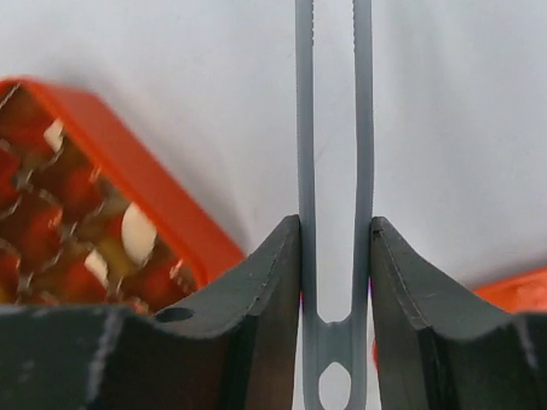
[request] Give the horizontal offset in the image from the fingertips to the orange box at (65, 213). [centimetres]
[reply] Left 16.7 cm
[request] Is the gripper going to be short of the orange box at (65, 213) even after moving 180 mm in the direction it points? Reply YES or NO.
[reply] NO
